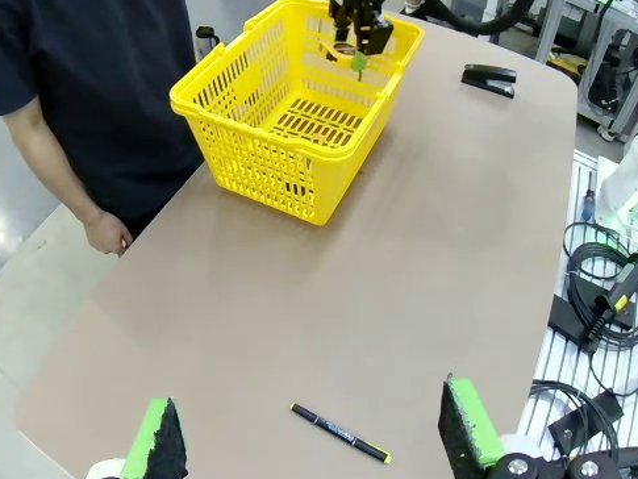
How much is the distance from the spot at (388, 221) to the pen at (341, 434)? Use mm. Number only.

327

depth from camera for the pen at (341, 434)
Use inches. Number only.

20.7

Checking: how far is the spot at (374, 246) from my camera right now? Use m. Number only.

0.689

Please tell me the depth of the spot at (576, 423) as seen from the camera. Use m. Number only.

0.664

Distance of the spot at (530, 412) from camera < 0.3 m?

Nope.

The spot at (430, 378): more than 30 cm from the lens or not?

Yep.

